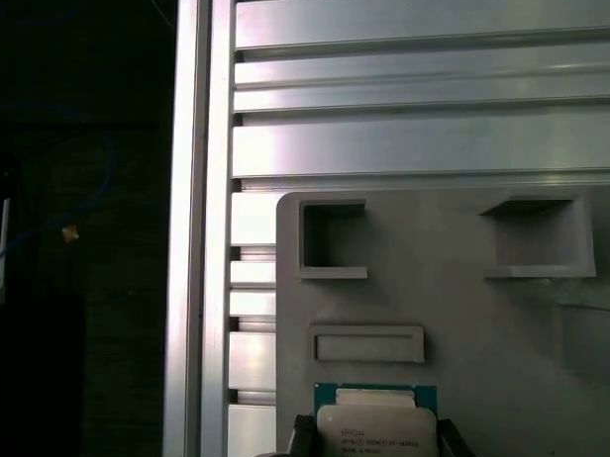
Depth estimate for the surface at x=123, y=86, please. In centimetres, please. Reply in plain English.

Depth: 106.6 centimetres.

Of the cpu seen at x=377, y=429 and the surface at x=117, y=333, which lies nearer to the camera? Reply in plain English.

The cpu seen at x=377, y=429 sits closer.

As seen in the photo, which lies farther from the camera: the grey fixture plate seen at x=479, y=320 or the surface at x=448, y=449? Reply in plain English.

The grey fixture plate seen at x=479, y=320.

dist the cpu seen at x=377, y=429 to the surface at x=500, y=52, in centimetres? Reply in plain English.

20.6 centimetres or so.

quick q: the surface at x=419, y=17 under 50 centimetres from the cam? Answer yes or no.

Yes

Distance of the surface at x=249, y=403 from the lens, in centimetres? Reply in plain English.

Approximately 20.9 centimetres.

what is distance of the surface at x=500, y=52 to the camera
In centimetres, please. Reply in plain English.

I'd estimate 21.6 centimetres.

